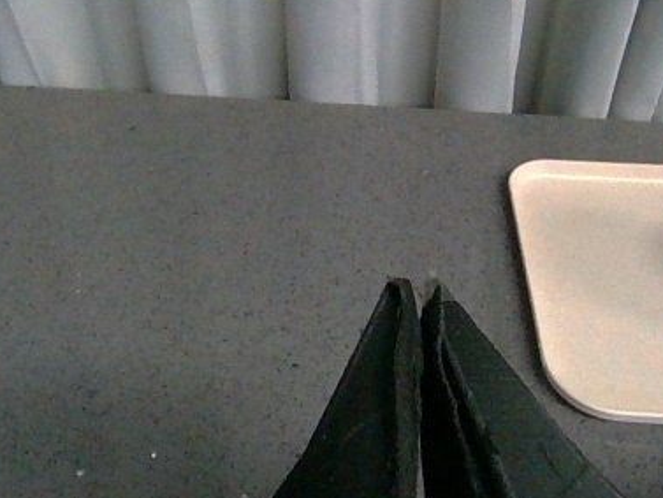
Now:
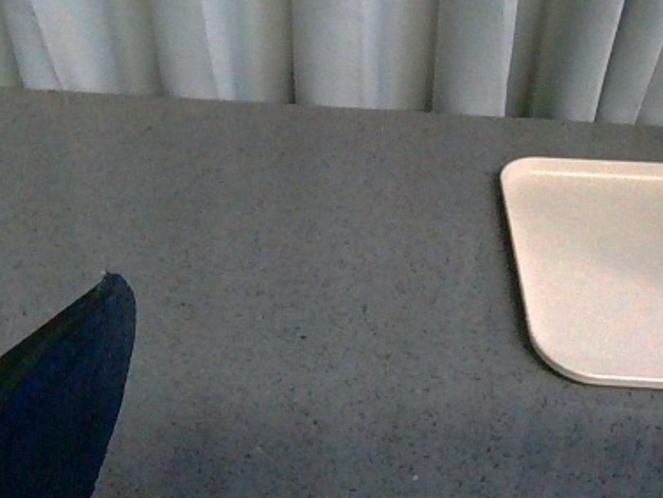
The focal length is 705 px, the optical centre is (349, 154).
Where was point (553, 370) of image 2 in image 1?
[568, 403]
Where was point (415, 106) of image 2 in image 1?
[417, 100]
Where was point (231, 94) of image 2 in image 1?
[220, 88]
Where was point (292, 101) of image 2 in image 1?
[286, 96]
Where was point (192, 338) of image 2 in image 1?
[174, 367]
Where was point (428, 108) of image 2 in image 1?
[430, 102]
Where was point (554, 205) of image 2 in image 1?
[566, 212]
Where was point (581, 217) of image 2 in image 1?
[595, 226]
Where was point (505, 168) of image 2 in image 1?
[514, 171]
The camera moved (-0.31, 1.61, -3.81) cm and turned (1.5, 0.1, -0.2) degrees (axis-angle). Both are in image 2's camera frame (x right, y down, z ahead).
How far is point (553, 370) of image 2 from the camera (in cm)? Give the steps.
In image 1: (568, 403)
Lens distortion: small
With the camera's turn undone = (568, 403) rotated by (-1.5, -0.1, 0.2) degrees = (568, 425)
Disparity in y = 425 - 370 = 55 px
Pixels from centre = 425 - 154 = 271 px
Depth = (focal length * move down - pixels from centre * move ahead) / disparity = (705 * 1.61 - 271 * (-3.81)) / 55 = (1135.05 - (-1032.51)) / 55 = 2167.56 / 55 = 39.4 cm
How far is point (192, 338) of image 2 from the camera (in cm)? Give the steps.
In image 1: (174, 367)
Lens distortion: small
With the camera's turn undone = (174, 367) rotated by (-1.5, -0.1, 0.2) degrees = (170, 387)
Disparity in y = 387 - 338 = 49 px
Pixels from centre = 387 - 154 = 233 px
Depth = (focal length * move down - pixels from centre * move ahead) / disparity = (705 * 1.61 - 233 * (-3.81)) / 49 = (1135.05 - (-887.73)) / 49 = 2022.78 / 49 = 41.3 cm
